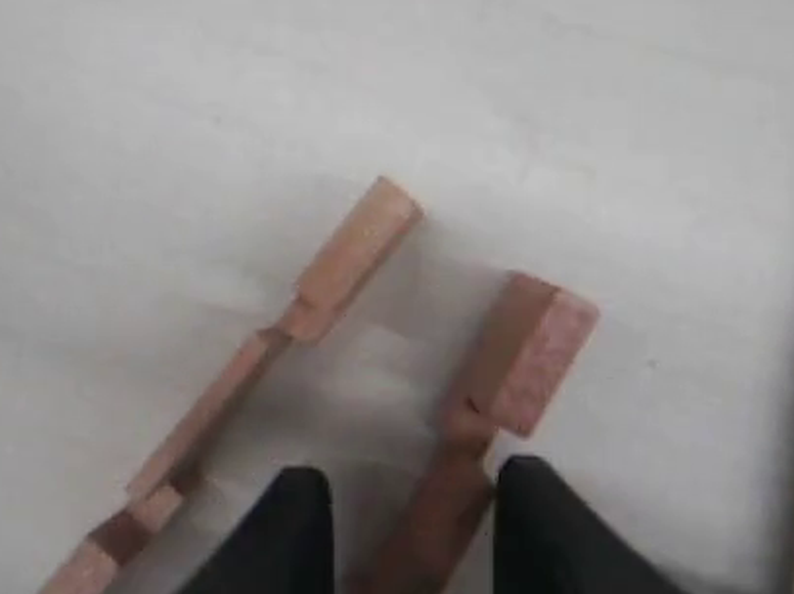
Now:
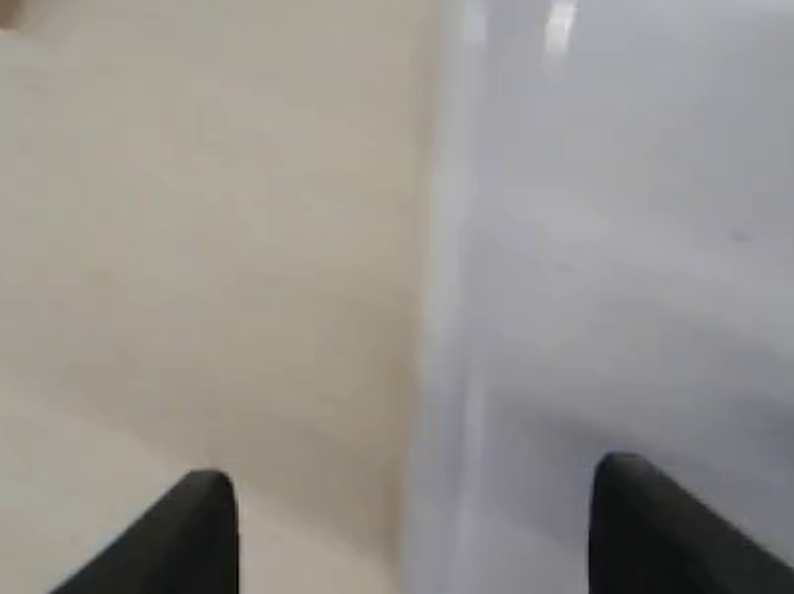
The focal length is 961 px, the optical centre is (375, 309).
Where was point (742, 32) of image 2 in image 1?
out of view
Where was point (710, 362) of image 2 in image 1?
out of view
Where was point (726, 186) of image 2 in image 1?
out of view
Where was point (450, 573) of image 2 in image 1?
out of view
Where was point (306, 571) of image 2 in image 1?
out of view
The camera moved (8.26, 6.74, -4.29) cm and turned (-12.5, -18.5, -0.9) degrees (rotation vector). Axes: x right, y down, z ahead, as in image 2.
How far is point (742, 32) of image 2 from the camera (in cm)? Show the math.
In image 1: out of view, so can't triangulate
Depth by eye ≈ 14.7 cm
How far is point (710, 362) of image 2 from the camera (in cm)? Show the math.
In image 1: out of view, so can't triangulate
Depth by eye ≈ 16.2 cm
